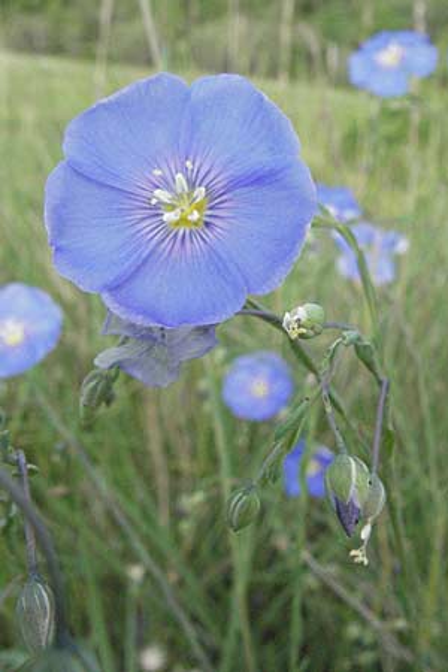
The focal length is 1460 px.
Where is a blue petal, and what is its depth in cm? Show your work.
Pixel: (179, 285)
Opposite edges: (105, 300), (238, 274)
Size in the image = √((238 − 105)² + (300 − 274)²) = 136 px
True size ≈ 1.7 cm
Depth = focal length × true size / size in the image = 1460 × 1.7 / 136 = 18.2 cm
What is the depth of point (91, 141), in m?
0.19
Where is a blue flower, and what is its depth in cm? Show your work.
Pixel: (178, 200)
Opposite edges: (53, 248), (297, 153)
Size in the image = √((297 − 53)² + (248 − 153)²) = 262 px
True size ≈ 3.4 cm
Depth = focal length × true size / size in the image = 1460 × 3.4 / 262 = 18.9 cm
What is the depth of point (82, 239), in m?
0.19
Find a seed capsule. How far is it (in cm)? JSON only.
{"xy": [36, 614], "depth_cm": 17.1}
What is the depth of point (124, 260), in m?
0.19
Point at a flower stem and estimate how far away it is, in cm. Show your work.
Pixel: (27, 523)
Opposite edges: (21, 451), (33, 575)
Size in the image = √((33 − 21)² + (575 − 451)²) = 125 px
True size ≈ 1.5 cm
Depth = focal length × true size / size in the image = 1460 × 1.5 / 125 = 17.5 cm
